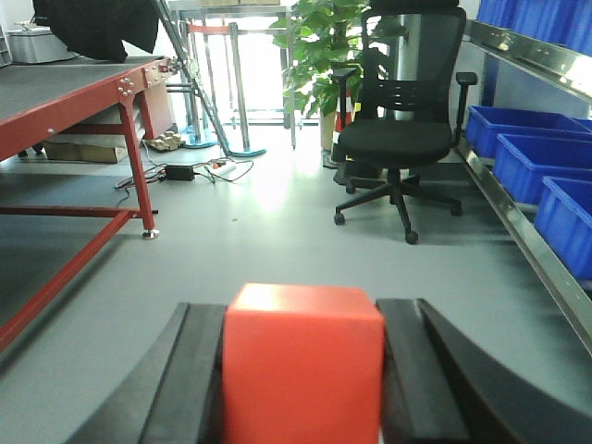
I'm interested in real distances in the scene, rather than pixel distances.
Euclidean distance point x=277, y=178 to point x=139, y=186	3.0 ft.
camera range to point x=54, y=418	4.3 ft.
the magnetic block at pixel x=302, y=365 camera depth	0.3 ft.
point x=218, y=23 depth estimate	10.4 ft.
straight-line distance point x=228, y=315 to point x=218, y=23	11.1 ft.
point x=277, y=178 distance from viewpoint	9.3 ft.
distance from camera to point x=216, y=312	0.3 ft.
